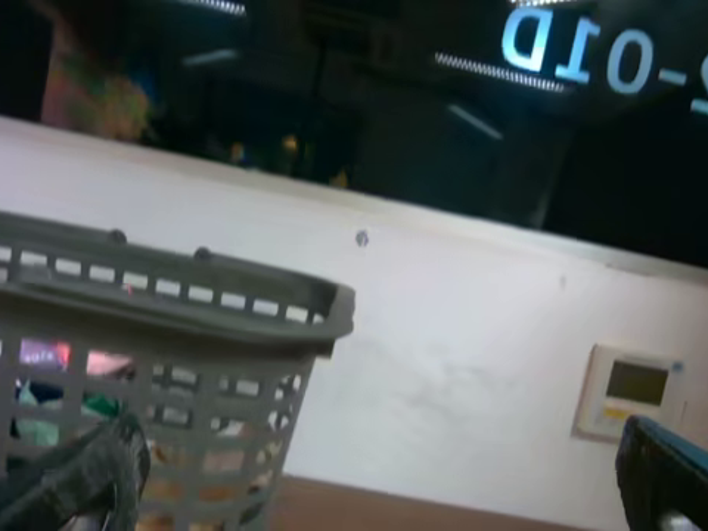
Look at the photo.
Determine how far the end effector tips are from the basket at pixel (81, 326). Report lengths in inches. -> 8.8 inches
